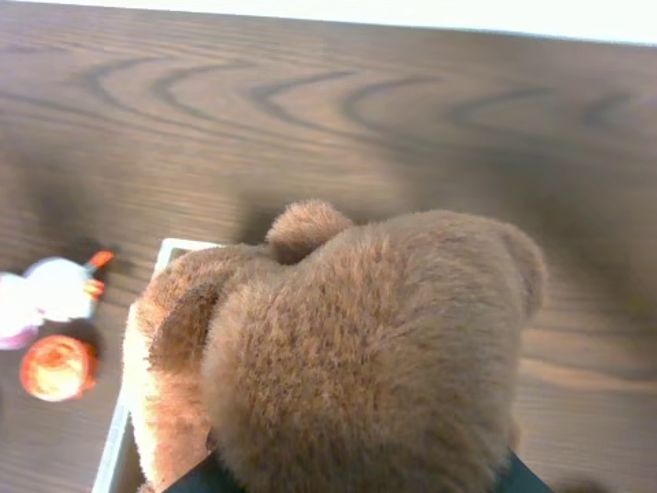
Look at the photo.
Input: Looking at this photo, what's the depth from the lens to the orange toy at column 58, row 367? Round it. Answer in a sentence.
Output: Seen from the camera, the orange toy at column 58, row 367 lies at a depth of 37 centimetres.
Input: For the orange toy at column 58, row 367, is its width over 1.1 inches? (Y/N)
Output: Y
